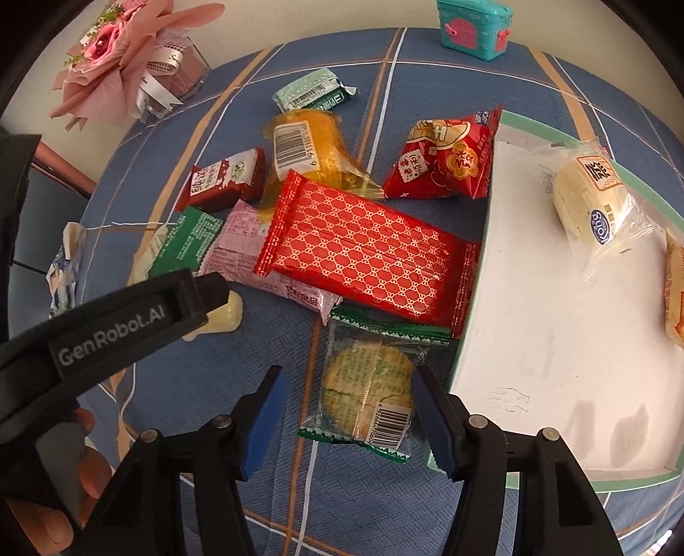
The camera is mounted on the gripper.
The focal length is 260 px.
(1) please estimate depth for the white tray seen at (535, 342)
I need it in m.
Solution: I'd estimate 0.123 m.
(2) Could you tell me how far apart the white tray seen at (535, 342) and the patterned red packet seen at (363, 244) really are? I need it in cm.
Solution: About 11.4 cm.
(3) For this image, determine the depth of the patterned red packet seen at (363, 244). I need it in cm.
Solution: Approximately 13.1 cm.
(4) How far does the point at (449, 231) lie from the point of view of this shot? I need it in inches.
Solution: Maybe 5.9 in.
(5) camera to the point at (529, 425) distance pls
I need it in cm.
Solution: Estimated at 11.4 cm.
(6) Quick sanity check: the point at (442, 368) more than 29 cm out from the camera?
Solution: No
